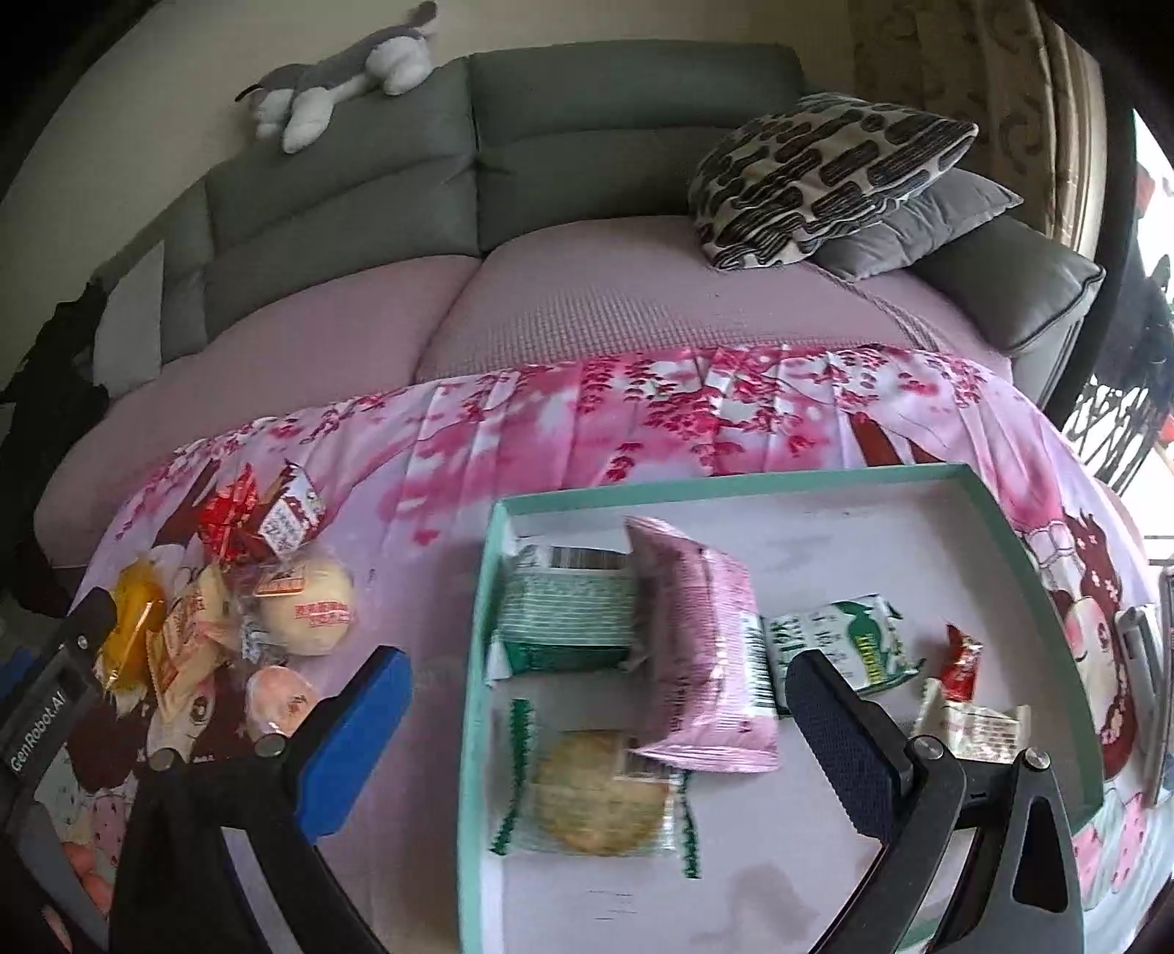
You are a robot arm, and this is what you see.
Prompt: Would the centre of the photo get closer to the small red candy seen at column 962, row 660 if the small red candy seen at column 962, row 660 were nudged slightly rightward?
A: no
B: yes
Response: A

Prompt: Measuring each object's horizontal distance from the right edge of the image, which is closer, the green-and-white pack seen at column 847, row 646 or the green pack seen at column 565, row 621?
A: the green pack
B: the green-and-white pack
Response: B

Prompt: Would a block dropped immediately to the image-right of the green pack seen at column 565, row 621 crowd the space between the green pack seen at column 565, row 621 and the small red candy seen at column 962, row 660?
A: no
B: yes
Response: B

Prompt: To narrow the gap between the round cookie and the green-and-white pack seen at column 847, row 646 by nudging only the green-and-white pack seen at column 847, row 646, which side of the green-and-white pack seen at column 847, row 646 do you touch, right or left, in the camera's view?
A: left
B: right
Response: B

